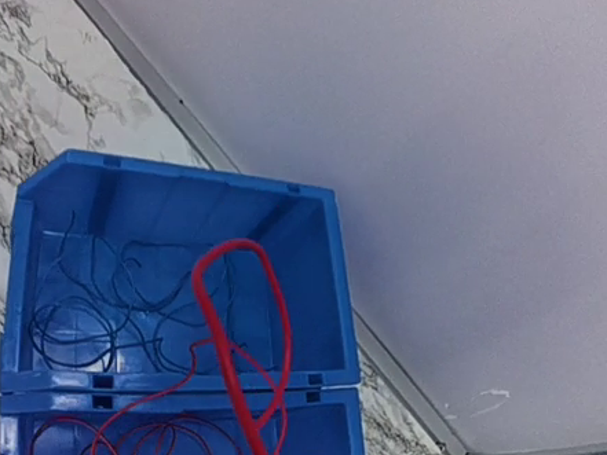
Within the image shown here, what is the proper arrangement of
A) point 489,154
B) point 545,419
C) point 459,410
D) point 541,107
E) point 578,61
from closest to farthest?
point 578,61, point 541,107, point 489,154, point 545,419, point 459,410

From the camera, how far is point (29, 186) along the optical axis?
297 millimetres

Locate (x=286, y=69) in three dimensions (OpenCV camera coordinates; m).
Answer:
(-0.013, -0.131, 0.380)

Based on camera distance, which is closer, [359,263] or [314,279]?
[314,279]

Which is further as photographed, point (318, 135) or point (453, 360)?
point (453, 360)

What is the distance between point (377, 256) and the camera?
0.43 meters

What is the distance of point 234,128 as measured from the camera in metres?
0.46

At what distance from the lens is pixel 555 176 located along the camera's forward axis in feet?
0.94

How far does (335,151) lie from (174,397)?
0.778 ft

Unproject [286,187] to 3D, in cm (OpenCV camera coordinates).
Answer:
(-1.2, -3.0, 35.4)

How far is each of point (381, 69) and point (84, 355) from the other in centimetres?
31.0

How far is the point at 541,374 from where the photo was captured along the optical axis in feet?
1.22

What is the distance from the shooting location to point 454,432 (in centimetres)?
49.2

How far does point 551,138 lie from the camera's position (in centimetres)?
27.4

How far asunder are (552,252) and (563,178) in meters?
0.06

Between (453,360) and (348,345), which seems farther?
(453,360)

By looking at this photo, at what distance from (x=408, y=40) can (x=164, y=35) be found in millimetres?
268

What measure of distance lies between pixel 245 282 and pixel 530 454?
35.1cm

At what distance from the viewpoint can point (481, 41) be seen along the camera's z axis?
0.890ft

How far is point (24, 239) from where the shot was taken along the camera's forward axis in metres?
0.29

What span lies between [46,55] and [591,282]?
1.755ft

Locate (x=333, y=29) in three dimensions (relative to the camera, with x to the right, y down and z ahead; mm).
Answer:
(23, -147, 332)

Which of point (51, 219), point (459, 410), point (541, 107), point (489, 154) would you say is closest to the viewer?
point (541, 107)
